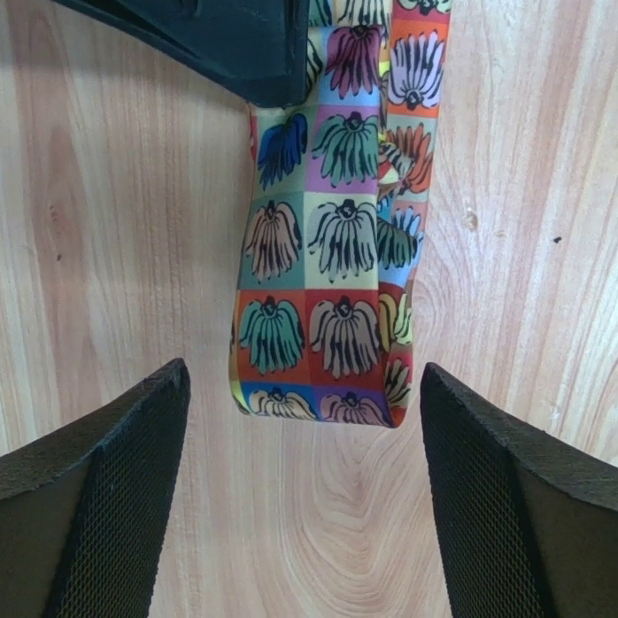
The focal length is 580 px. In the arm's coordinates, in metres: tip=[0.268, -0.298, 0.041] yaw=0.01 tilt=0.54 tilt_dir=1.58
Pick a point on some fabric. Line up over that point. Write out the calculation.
Fabric: pixel (320, 366)
Going straight down, the gripper lands at: (303, 378)
Offset right in the image ≈ 0.004 m
Offset up in the image ≈ 0.008 m
Image right, in the arm's axes = (cos(yaw), sin(yaw)) = (cos(0.01), sin(0.01)) = (1.000, 0.010)
Image up, in the arm's axes = (-sin(yaw), cos(yaw)) = (-0.010, 1.000)
Move = offset right × image right + offset up × image up = 0.004 × (1.000, 0.010) + 0.008 × (-0.010, 1.000) = (0.004, 0.008) m
Target = tip + move = (0.268, -0.298) + (0.004, 0.008) = (0.272, -0.290) m
Length of the move = √(0.004² + 0.008²) = 0.009 m
Already lined up (within 0.02 m)? 0.009 < 0.02, so yes
